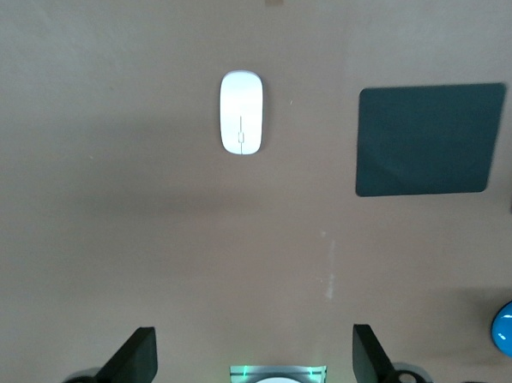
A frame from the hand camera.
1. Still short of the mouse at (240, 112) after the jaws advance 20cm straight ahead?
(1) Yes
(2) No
(1) Yes
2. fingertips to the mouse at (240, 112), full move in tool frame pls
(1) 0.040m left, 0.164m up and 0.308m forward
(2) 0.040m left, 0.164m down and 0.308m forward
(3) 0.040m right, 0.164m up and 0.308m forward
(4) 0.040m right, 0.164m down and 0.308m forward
(1) 0.040m left, 0.164m up and 0.308m forward
